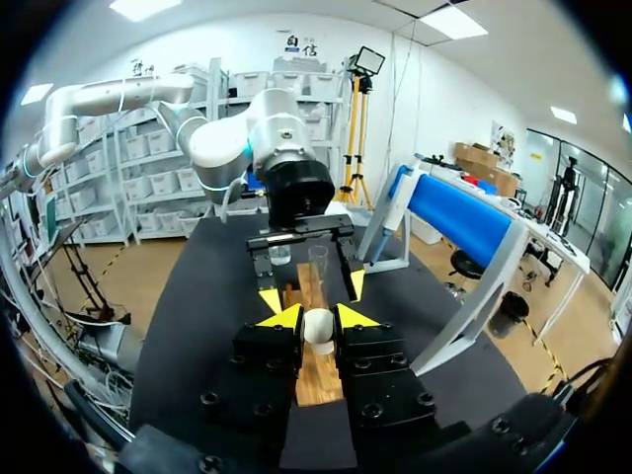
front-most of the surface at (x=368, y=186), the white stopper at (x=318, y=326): the white stopper at (x=318, y=326)
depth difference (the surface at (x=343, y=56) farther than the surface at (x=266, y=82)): 0.39 metres
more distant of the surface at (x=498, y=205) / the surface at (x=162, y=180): the surface at (x=162, y=180)
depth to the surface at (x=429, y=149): 2.60 metres
